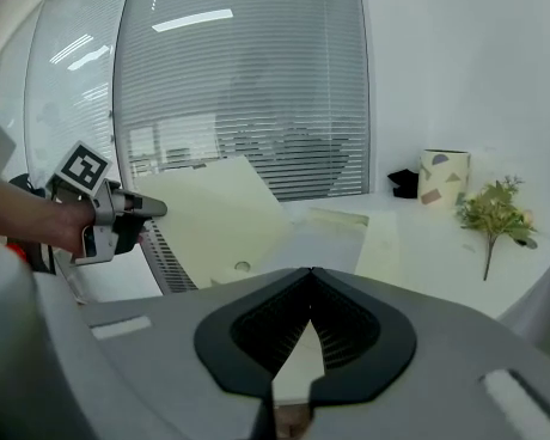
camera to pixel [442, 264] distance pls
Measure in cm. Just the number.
25.2
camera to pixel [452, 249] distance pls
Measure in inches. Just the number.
10.8
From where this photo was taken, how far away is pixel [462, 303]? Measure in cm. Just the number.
17.6
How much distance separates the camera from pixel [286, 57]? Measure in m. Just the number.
0.496
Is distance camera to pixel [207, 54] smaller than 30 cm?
no
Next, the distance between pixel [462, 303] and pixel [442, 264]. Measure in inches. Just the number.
3.8
